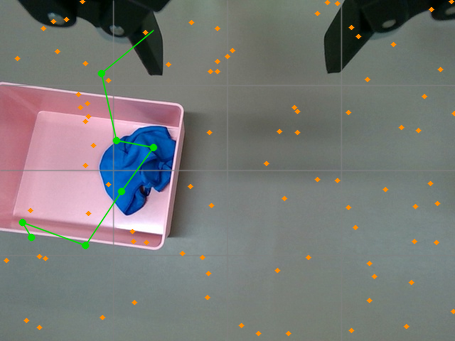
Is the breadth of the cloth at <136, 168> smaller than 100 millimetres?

no

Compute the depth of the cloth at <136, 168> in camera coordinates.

520 millimetres

